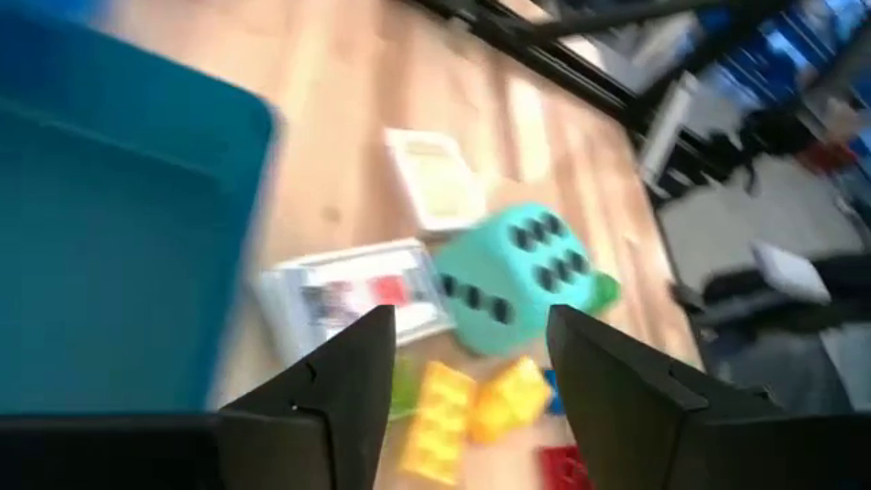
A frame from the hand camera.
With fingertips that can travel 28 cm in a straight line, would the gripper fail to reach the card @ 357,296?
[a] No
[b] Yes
a

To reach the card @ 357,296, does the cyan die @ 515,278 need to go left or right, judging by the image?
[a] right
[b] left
b

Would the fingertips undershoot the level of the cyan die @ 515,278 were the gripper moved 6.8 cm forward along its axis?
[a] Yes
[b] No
a

